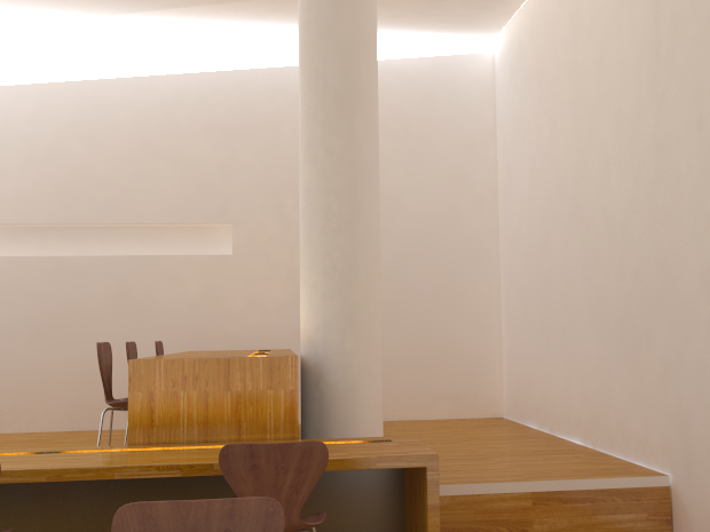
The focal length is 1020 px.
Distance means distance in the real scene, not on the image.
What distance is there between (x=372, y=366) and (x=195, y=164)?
12.2ft

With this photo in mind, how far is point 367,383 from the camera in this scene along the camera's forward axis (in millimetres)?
5211

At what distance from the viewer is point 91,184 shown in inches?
329

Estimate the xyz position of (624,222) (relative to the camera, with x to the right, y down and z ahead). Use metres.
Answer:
(1.46, -0.24, 5.41)

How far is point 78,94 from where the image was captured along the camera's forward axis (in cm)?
839

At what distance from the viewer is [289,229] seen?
844 cm

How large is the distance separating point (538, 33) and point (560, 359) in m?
2.34

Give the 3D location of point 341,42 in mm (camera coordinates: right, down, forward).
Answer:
(-68, -1168, 5290)

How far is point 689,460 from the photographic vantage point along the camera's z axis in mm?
4583

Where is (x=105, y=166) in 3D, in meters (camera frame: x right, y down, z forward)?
(-2.01, -0.81, 8.37)

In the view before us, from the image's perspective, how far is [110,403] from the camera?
16.8 ft

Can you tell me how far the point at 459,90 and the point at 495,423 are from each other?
2.84m

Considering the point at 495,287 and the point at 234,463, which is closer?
the point at 234,463

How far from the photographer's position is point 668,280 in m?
4.81

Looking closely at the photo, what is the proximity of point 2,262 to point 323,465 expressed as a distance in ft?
17.5

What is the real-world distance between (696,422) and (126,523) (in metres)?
2.95

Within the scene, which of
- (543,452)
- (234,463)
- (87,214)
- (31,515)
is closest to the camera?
(234,463)

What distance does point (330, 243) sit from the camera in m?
5.22

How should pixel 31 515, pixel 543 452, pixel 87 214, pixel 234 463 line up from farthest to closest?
pixel 87 214 > pixel 543 452 > pixel 31 515 > pixel 234 463

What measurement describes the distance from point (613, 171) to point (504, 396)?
129 inches

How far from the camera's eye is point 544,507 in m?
4.76

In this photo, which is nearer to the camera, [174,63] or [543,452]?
[543,452]

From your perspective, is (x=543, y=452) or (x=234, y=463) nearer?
(x=234, y=463)
